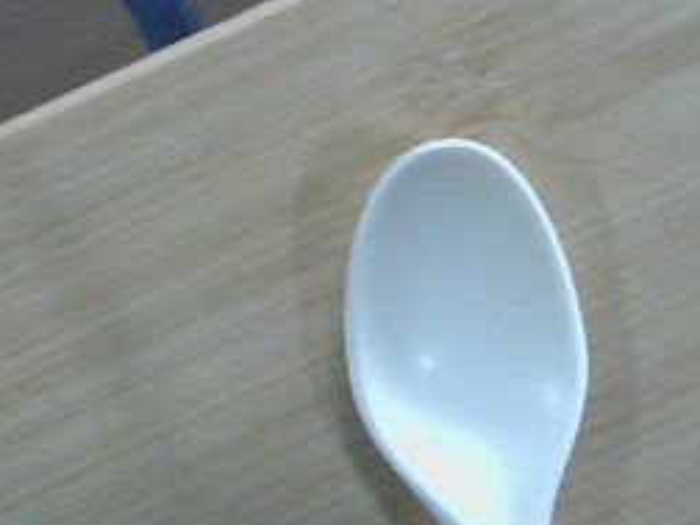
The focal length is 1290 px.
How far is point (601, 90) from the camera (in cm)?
18.9
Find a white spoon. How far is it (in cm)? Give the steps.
Location: (465, 337)
Edges: (370, 436), (573, 436)
Span in pixels = 573 - 370 = 203 px
Physical span: about 2.9 cm
Depth = focal length * physical span / span in pixels = 1290 * 2.9 / 203 = 18.4 cm
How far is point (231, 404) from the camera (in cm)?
18.7
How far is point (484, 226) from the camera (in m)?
0.18
